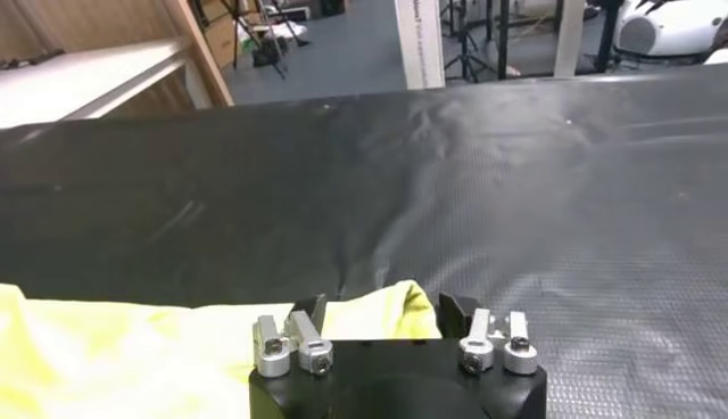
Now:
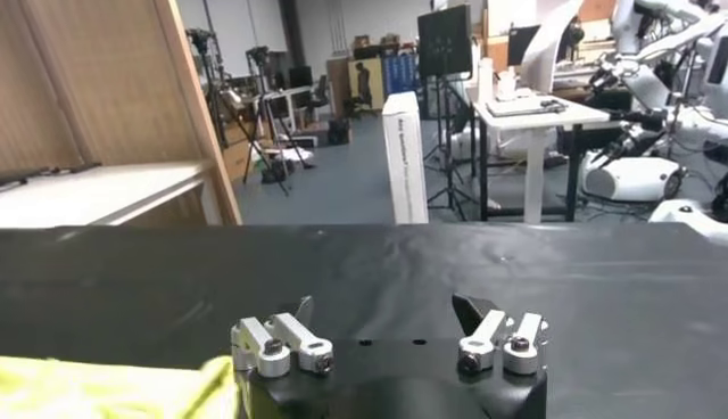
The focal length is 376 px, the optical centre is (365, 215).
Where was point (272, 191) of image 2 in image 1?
[266, 75]
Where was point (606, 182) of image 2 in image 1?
[645, 34]
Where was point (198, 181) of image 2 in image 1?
[178, 63]
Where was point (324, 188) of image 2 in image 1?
[323, 66]
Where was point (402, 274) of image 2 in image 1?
[436, 151]
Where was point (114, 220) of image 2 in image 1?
[91, 113]
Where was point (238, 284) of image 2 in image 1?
[233, 177]
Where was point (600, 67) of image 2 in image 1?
out of view
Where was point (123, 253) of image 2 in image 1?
[96, 150]
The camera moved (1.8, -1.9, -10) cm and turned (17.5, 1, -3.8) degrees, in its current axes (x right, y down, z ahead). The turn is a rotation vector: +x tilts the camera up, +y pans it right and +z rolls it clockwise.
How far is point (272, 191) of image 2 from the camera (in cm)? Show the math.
Match in image 1: (266, 75)
Lens distortion: small
Without the rotation = (266, 75) rotated by (-17.5, -1, 3.8) degrees = (271, 189)
Disparity in y = 189 - 191 = -2 px, too small to triangulate
Depth ≈ 362.9 cm
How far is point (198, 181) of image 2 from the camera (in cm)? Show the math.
Match in image 1: (178, 63)
Lens distortion: small
Without the rotation = (178, 63) rotated by (-17.5, -1, 3.8) degrees = (190, 173)
Disparity in x = 190 - 198 = -8 px, too small to triangulate
Depth ≈ 129.2 cm
